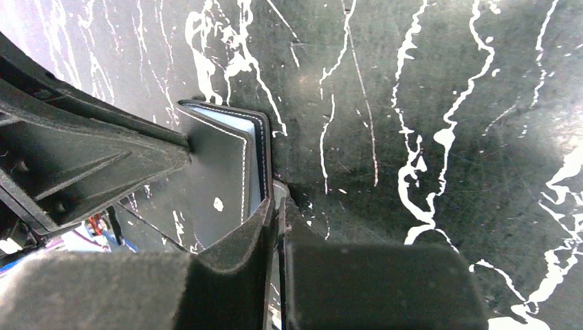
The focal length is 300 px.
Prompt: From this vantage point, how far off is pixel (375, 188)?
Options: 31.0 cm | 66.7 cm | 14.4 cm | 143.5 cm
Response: 14.4 cm

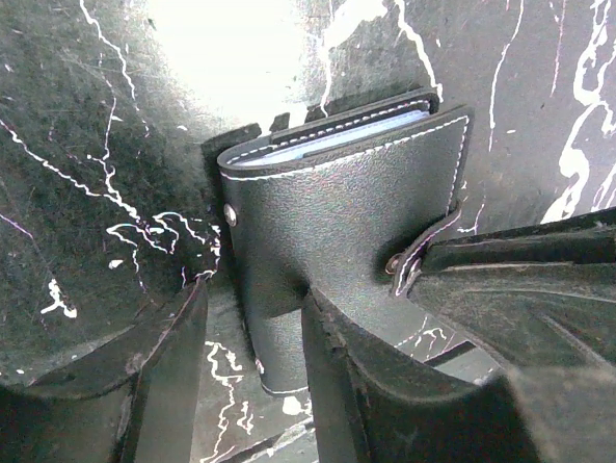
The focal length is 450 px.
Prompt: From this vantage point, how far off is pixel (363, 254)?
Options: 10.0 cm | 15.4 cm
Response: 15.4 cm

